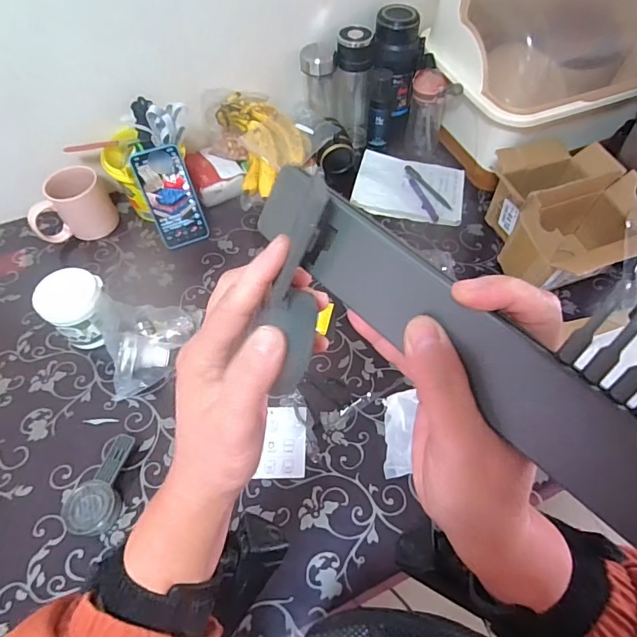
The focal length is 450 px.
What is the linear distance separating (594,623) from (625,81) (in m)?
0.88

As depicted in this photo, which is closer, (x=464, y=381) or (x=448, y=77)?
(x=464, y=381)

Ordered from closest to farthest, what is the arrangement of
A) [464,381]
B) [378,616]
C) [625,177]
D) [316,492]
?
[464,381] < [378,616] < [316,492] < [625,177]

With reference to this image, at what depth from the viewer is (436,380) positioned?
18.4 centimetres

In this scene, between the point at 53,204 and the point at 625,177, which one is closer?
the point at 625,177

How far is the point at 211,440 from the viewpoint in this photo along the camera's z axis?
8.84 inches

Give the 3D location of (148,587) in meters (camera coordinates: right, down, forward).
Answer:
(-0.086, 0.136, 0.244)

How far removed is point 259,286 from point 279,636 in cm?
47.6

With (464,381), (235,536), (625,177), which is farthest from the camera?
(625,177)

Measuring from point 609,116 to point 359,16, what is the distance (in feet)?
1.63

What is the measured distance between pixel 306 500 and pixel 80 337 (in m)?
0.40

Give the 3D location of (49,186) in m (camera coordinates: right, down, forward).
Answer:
(-0.455, -0.226, 0.786)

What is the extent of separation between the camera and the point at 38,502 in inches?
24.08

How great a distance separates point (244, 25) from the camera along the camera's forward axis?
0.80 m

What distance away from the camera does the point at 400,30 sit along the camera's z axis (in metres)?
0.79

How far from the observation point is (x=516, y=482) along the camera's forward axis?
189 mm

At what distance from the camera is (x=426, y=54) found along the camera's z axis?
31.73 inches

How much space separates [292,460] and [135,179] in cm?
50.8

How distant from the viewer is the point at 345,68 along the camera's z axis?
81.1 centimetres

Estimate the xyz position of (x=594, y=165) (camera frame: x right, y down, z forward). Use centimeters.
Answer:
(47.7, -26.4, 74.6)

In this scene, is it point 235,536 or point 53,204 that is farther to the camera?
point 53,204

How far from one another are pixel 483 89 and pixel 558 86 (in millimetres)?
130

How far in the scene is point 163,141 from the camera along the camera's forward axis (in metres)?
0.76
